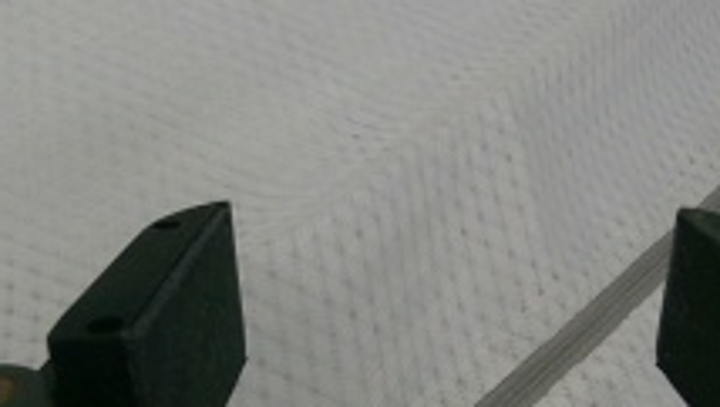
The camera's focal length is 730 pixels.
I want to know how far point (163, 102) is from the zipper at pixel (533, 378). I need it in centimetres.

About 13.2 cm.

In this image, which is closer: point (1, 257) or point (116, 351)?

Point (116, 351).

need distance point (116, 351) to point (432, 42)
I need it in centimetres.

About 19.7 cm.

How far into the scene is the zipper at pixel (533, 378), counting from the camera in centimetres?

About 19.0 cm.

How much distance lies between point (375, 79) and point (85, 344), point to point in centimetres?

About 17.6 cm.

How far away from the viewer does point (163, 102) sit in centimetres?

About 22.2 cm.

